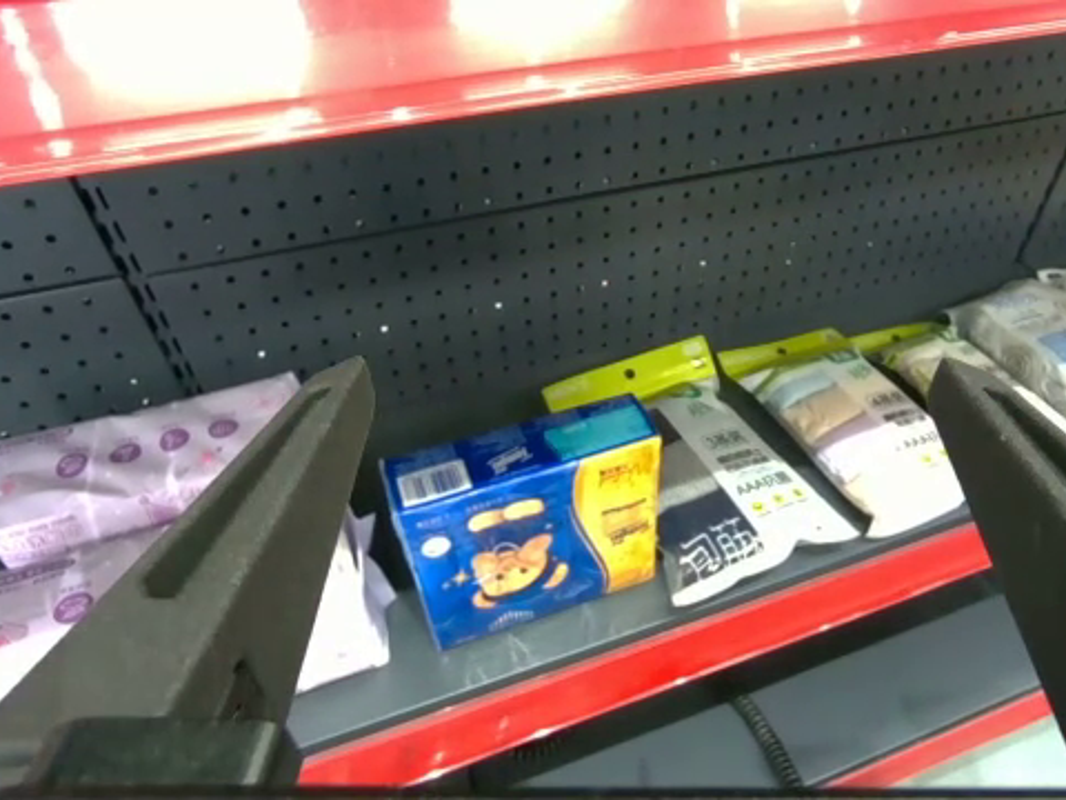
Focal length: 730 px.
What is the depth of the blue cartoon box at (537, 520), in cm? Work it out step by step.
True size ~ 15.6 cm
Endpoints: (407, 556), (656, 489)
Size in the image = sqrt((656 - 407)**2 + (556 - 489)**2) = 258 px
Distance from the camera = focal length * true size / size in the image = 730 * 15.6 / 258 = 44.1 cm
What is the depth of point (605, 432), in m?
0.44
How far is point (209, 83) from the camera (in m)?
0.18
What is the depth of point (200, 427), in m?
0.51
